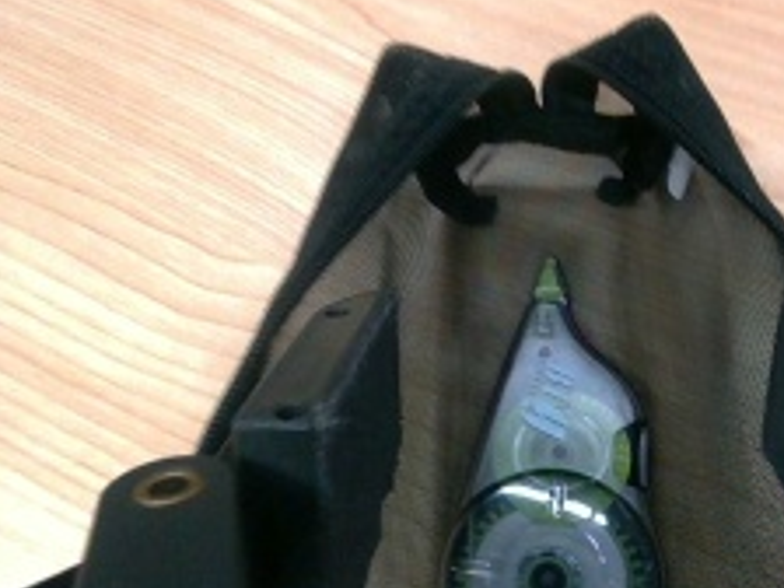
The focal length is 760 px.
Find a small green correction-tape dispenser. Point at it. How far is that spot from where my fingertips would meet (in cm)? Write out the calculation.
Where the fingertips would meet: pixel (569, 358), depth ≈ 11.2 cm
Small green correction-tape dispenser: pixel (554, 586), depth ≈ 15.4 cm
Ahead = object depth - fingertip depth = 15.4 - 11.2 = 4.2 cm
Right of the fingertips ≈ 0.0 cm
Down from the fingertips ≈ 4.9 cm
Distance = sqrt(ahead^2 + right^2 + down^2) = sqrt(4.2^2 + 0.0^2 + 4.9^2) = 6.5 cm
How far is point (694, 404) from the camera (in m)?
0.188
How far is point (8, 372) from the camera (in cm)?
20.3
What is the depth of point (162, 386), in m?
0.198
